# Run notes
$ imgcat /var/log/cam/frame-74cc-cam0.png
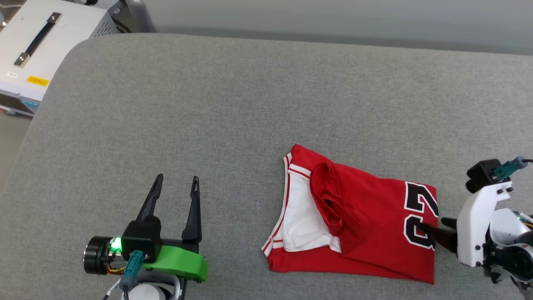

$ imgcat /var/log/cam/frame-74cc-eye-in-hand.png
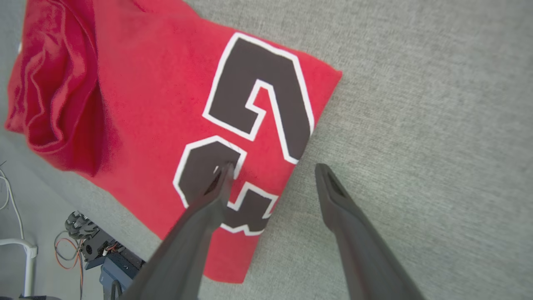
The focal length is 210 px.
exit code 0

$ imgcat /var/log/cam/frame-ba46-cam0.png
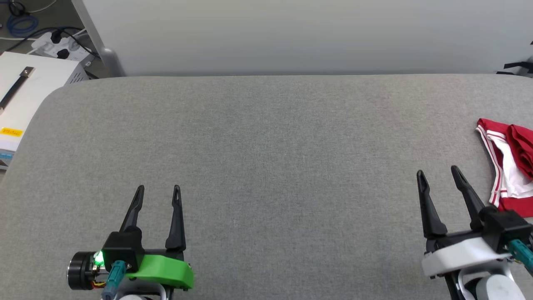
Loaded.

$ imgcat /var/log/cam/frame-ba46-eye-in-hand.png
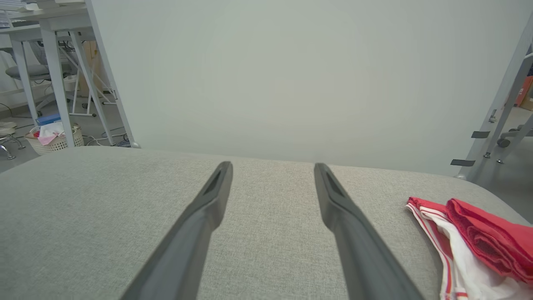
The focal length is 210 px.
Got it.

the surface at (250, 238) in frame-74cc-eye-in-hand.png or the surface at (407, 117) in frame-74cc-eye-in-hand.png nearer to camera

The surface at (407, 117) in frame-74cc-eye-in-hand.png.

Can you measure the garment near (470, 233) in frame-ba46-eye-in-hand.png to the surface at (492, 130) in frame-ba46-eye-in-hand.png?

517 mm.

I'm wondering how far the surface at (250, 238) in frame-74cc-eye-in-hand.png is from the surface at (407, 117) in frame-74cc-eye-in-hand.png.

111 mm.

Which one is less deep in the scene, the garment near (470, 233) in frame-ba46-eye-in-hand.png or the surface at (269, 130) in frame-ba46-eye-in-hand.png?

The garment near (470, 233) in frame-ba46-eye-in-hand.png.

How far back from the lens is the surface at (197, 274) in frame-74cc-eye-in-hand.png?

66 mm.

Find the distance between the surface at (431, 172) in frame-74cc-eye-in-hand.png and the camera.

101 mm.

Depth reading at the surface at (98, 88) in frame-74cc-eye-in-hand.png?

136 mm.

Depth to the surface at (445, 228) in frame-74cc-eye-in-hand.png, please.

102 mm.

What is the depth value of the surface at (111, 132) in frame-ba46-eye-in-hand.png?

1633 mm.

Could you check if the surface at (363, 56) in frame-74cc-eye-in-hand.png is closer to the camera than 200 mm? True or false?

True.

